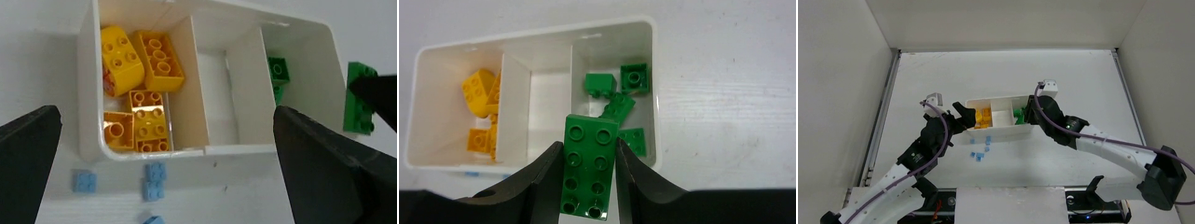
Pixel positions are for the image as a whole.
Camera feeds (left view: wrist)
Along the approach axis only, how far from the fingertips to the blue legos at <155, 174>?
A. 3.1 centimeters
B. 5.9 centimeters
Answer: B
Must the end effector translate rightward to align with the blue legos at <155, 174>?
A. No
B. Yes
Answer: A
